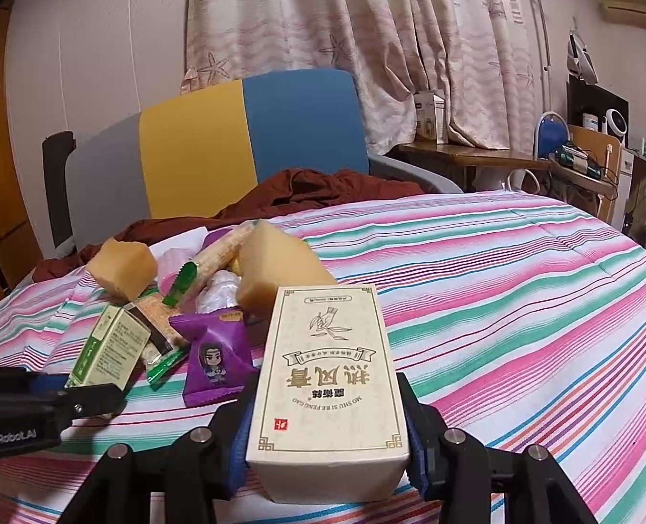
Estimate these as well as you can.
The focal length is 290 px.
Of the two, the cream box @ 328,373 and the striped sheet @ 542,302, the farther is the striped sheet.
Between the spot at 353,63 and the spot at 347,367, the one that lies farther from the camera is the spot at 353,63.
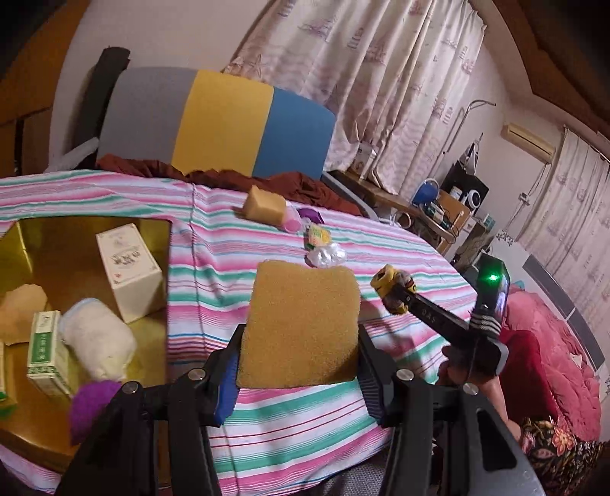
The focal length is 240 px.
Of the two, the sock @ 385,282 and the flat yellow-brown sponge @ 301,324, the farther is the sock.
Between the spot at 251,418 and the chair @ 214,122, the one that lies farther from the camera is the chair @ 214,122.
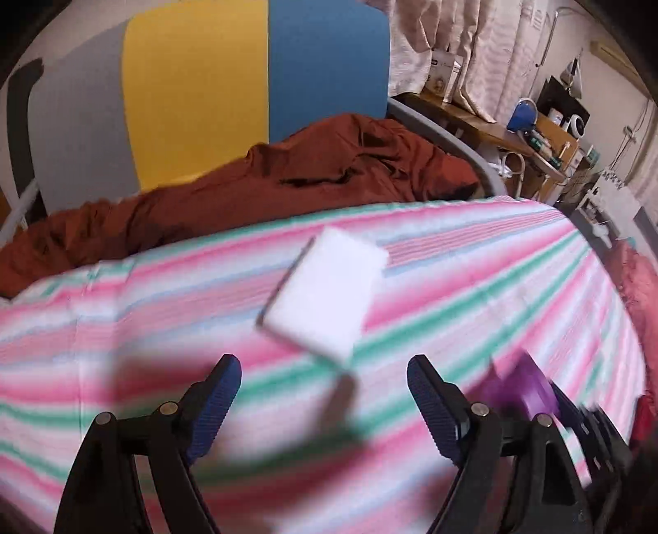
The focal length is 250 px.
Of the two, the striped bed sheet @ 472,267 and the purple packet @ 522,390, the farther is the striped bed sheet.
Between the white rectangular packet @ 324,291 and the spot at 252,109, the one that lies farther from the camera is the spot at 252,109.
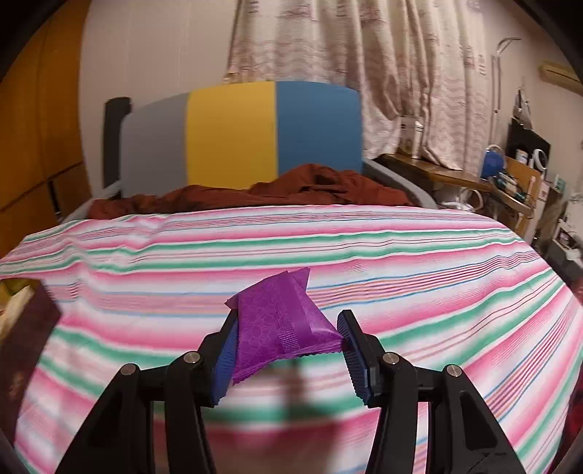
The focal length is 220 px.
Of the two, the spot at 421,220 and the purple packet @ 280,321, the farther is the spot at 421,220.
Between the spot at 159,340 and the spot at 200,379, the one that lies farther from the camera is the spot at 159,340.
